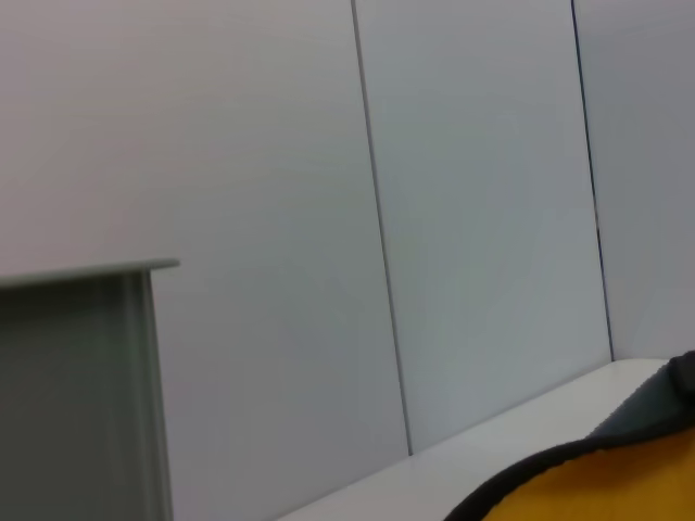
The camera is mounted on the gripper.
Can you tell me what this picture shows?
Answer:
It shows a pale grey panelled wall above a white surface, with part of a dark grey box-like object at the lower left and a yellow-orange item with black edging at the lower right.
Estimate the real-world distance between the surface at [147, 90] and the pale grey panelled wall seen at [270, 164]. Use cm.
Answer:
Approx. 11.7 centimetres
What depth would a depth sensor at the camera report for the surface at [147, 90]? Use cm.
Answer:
Approx. 49.6 centimetres
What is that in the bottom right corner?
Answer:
It's part of a yellow-orange object with a black edge and a dark grey piece above it, though I can't tell exactly what it is.
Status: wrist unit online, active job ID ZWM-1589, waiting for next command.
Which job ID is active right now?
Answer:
ZWM-1589
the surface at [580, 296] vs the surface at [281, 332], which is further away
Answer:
The surface at [580, 296]
